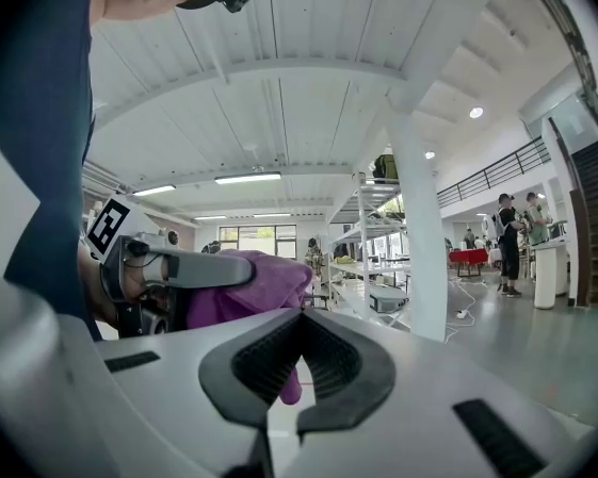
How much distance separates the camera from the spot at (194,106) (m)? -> 1.35
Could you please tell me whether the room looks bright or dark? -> The room looks bright, with daylight from the windows and ceiling lights on.
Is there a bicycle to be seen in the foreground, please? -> No, there is no bicycle in the foreground.
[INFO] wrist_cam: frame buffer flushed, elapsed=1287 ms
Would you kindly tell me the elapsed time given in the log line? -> 1287 ms
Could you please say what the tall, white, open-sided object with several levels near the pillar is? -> A shelving unit.
